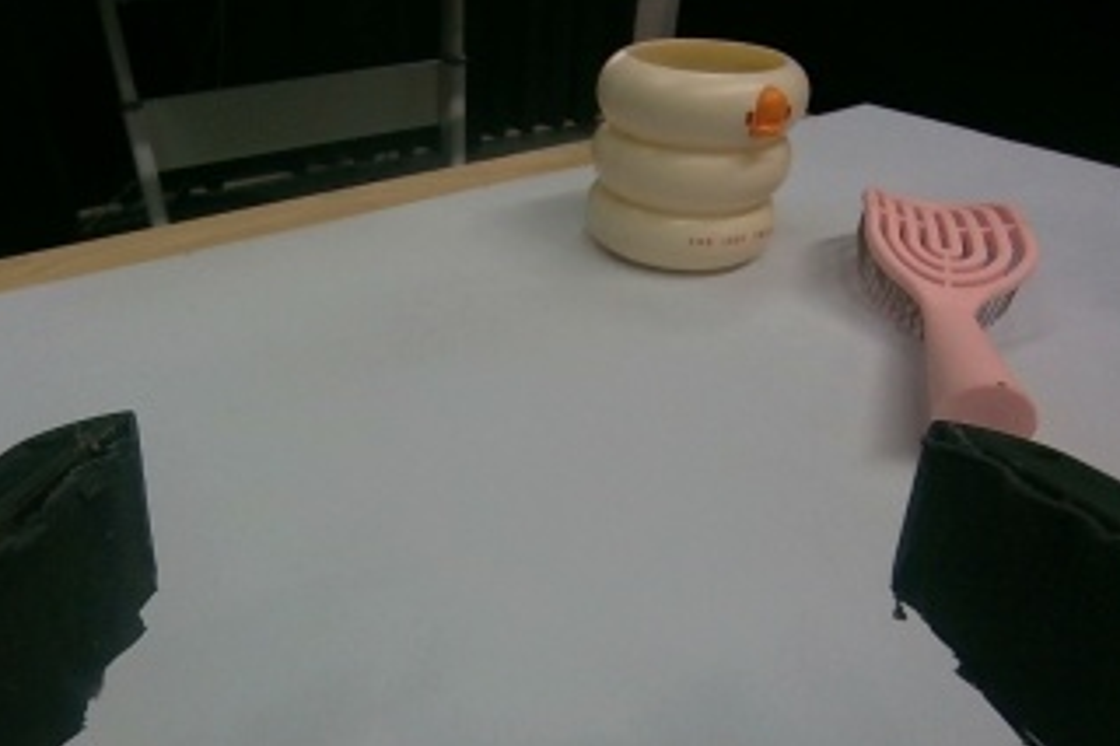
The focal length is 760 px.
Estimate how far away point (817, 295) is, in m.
0.39
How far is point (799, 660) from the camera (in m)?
0.21
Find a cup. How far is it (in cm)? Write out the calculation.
Position in the image: (701, 96)
Edges: (591, 146), (790, 163)
Apparent size = sqrt((790 - 591)**2 + (163 - 146)**2) = 200 px
Actual size ~ 9.9 cm
Depth = focal length * actual size / apparent size = 760 * 9.9 / 200 = 37.6 cm
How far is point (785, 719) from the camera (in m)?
0.20
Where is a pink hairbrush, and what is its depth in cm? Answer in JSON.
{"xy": [950, 260], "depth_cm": 35.0}
